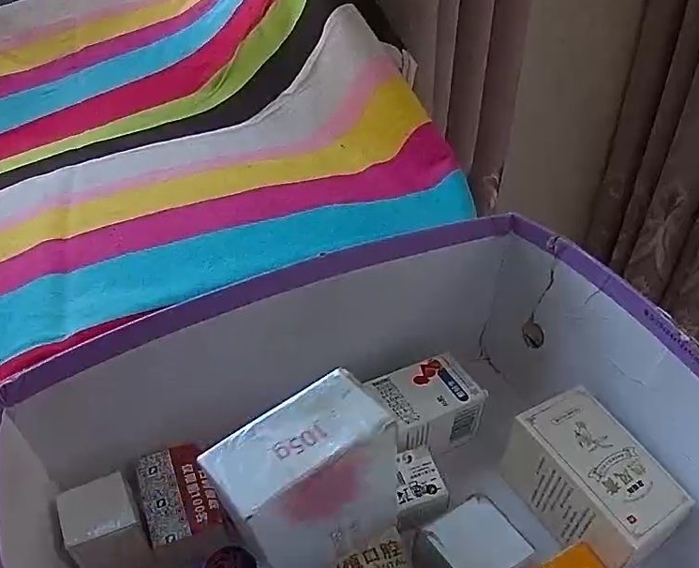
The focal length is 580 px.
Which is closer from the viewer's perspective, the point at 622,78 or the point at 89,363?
the point at 89,363

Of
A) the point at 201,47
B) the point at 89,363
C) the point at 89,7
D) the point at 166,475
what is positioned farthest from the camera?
the point at 89,7

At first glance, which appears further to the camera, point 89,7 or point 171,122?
point 89,7

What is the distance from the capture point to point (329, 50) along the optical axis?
0.418 metres

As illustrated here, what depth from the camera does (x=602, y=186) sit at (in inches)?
36.35

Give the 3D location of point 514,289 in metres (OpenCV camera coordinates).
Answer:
(0.099, 0.001, 0.343)

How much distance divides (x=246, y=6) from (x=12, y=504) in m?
0.470

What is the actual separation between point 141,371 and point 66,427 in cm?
4.7

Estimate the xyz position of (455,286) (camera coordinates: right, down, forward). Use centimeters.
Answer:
(6.2, 0.1, 33.5)

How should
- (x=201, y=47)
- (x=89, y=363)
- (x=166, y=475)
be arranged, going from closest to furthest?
(x=89, y=363)
(x=166, y=475)
(x=201, y=47)

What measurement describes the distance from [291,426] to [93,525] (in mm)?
111

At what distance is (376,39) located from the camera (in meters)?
0.401

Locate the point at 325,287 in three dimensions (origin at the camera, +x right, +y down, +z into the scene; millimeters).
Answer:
(-12, 2, 292)

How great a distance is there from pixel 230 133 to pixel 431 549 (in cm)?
34.4

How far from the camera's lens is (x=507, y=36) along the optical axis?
0.610m

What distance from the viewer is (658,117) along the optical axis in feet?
2.542

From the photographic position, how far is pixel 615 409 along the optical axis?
29.0 centimetres

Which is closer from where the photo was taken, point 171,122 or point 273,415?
point 273,415

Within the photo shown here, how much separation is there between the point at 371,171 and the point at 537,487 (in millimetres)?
222

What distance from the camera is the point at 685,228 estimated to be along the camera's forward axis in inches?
31.12

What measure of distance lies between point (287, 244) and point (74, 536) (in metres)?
0.179

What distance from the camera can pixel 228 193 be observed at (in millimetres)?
361

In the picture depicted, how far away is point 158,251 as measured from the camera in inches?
12.12
